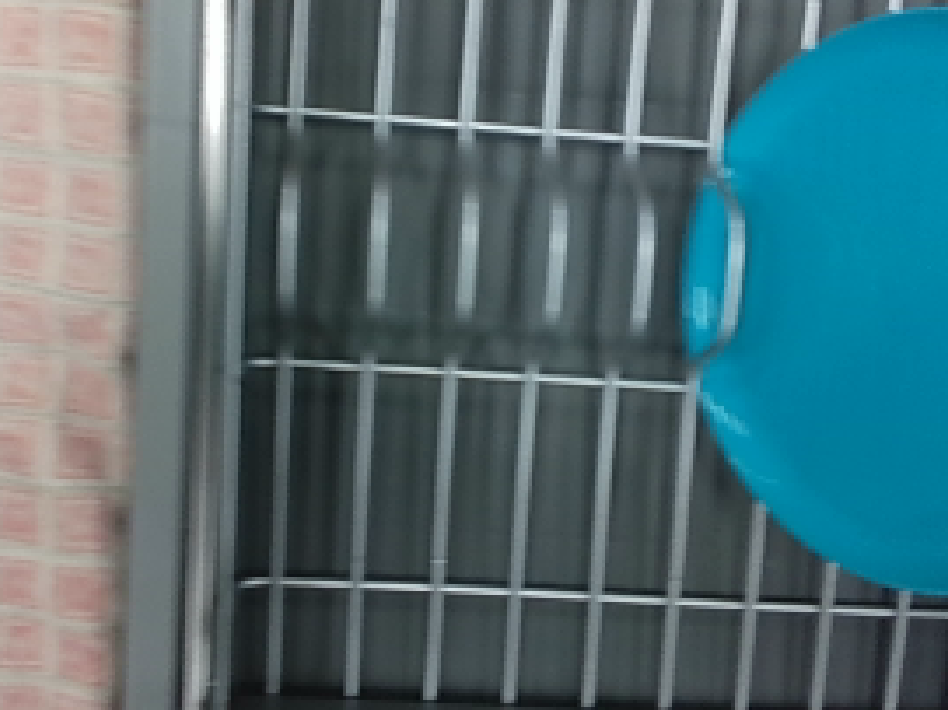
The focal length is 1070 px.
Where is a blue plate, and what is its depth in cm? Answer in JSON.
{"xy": [844, 327], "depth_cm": 36.0}
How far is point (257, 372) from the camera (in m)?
0.407
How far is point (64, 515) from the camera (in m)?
0.339
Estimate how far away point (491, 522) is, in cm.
42.0
